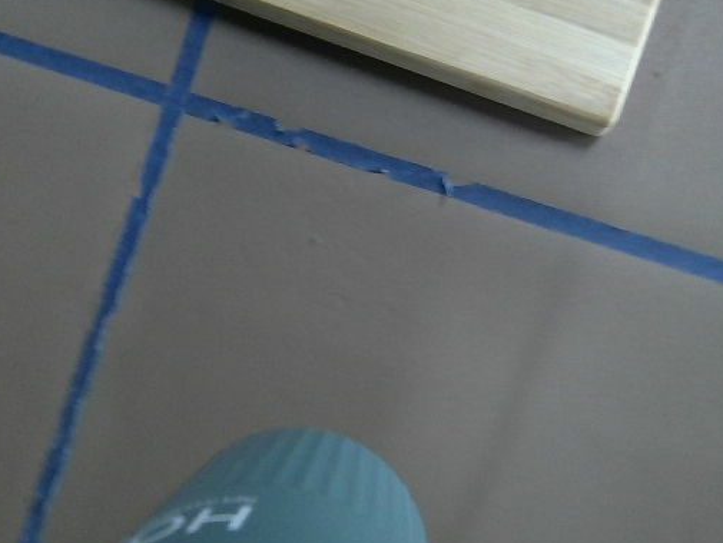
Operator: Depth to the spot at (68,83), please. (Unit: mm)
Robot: around 305 mm
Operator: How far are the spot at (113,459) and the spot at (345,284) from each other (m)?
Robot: around 0.129 m
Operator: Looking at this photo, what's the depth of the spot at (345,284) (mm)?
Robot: around 293 mm
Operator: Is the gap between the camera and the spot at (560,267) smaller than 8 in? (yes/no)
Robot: no
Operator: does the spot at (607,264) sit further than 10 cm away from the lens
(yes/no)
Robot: yes
